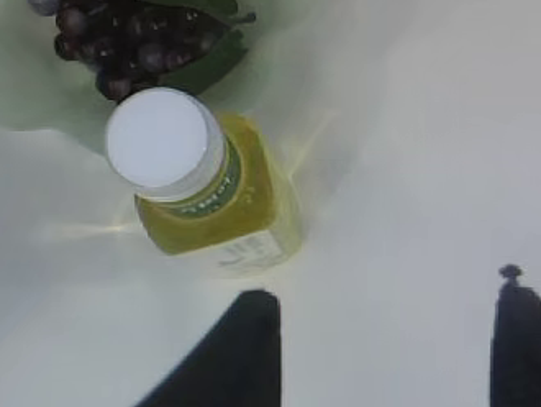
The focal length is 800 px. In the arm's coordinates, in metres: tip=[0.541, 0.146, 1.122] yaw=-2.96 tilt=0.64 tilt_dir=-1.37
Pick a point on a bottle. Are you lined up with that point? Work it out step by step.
Bottle: pixel (215, 197)
Spot straight below the gripper: (384, 353)
Offset right in the image ≈ -0.069 m
Offset up in the image ≈ 0.060 m
Image right, in the arm's axes = (cos(yaw), sin(yaw)) = (cos(-2.96), sin(-2.96)) = (-0.984, -0.181)
Image up, in the arm's axes = (-sin(yaw), cos(yaw)) = (0.181, -0.984)
Move = offset right × image right + offset up × image up = -0.069 × (-0.984, -0.181) + 0.060 × (0.181, -0.984) = (0.079, -0.047) m
Target = tip + move = (0.541, 0.146) + (0.079, -0.047) = (0.620, 0.099) m
Length of the move = √(0.079² + (-0.047)²) = 0.092 m
Lined up (within 0.02 m)? 0.092 ≥ 0.02, so no
